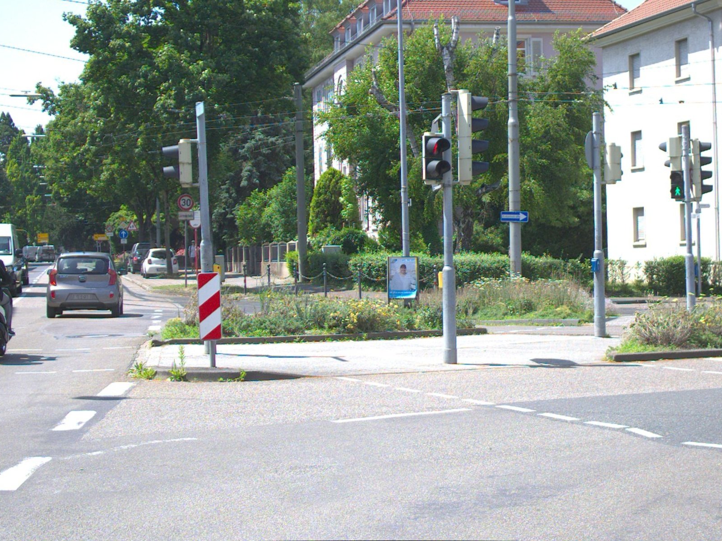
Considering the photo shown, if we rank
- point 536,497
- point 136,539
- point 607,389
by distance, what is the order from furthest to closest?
point 607,389
point 536,497
point 136,539

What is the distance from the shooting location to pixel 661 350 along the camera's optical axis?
1984 cm

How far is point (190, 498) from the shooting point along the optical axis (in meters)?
9.24

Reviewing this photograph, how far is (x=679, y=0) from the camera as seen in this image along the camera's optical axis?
5712 centimetres

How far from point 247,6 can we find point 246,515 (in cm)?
4483

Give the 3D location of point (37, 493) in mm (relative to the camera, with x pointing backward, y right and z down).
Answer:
(-9530, -1987, 1364)

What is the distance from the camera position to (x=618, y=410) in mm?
13919

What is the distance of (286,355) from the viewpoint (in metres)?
20.6

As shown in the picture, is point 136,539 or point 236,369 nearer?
point 136,539

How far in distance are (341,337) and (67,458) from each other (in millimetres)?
12560

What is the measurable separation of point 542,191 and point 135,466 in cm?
3820

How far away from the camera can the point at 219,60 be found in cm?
5220

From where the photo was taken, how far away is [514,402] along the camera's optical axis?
1465 centimetres

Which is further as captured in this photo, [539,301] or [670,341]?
[539,301]

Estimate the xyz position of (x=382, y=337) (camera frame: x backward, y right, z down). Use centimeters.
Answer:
(-2385, 33, 104)

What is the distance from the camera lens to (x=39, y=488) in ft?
32.0

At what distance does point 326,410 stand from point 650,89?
1824 inches

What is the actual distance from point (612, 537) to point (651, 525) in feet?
1.22

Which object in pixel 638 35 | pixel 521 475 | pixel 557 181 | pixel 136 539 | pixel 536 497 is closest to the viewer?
pixel 136 539

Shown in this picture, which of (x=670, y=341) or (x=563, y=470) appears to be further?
(x=670, y=341)

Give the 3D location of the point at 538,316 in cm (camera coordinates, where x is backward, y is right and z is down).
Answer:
(-3001, 345, 89)

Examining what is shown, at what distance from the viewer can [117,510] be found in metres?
8.98

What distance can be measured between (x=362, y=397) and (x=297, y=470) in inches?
188
